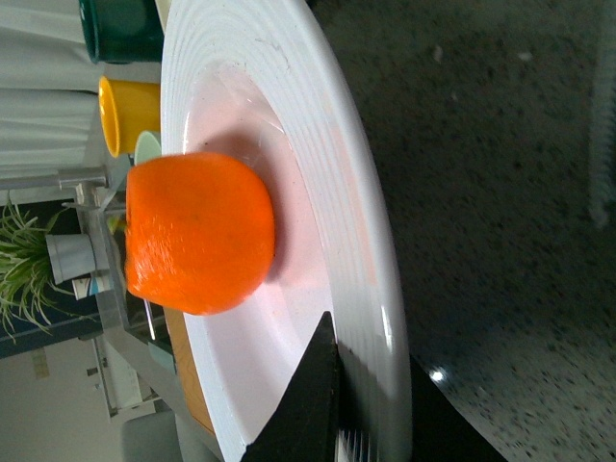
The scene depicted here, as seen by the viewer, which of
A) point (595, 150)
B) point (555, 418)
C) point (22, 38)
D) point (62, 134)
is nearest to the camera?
point (595, 150)

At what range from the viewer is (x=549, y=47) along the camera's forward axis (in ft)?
0.389

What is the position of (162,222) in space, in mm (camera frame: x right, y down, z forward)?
(-54, -5, 141)

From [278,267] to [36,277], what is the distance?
1583mm

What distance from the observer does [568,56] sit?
0.376 feet

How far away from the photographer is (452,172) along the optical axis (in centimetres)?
15.5

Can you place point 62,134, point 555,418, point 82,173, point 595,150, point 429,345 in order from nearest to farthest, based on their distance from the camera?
1. point 595,150
2. point 555,418
3. point 429,345
4. point 82,173
5. point 62,134

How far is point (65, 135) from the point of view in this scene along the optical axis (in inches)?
40.41

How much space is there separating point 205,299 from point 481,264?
110 mm

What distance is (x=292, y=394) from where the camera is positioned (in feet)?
0.231

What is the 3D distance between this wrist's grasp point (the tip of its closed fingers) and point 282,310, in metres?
0.092

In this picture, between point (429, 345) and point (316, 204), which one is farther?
point (429, 345)

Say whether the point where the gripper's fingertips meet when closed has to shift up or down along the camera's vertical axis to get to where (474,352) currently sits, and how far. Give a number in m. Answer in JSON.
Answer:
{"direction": "down", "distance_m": 0.027}

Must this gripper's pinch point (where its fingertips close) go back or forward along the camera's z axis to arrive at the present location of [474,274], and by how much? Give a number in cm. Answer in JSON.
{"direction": "forward", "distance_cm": 5.5}

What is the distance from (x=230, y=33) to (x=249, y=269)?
0.280 ft

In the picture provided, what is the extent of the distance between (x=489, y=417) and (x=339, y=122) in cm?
15.5

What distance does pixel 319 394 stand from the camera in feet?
0.230

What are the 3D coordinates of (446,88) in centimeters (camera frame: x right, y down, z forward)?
(5.4, -5.8, 15.0)

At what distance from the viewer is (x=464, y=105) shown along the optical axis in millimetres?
145

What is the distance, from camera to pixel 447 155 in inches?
6.11

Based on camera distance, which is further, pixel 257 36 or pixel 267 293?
pixel 267 293

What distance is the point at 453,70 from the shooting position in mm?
146

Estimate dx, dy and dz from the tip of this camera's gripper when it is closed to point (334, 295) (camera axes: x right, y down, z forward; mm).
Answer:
(-3, -10, -22)

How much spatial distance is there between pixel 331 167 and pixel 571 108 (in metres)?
0.094

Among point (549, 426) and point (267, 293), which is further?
point (267, 293)

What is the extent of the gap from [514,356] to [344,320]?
0.347 feet

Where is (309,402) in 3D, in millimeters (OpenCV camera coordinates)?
(0, 30, 68)
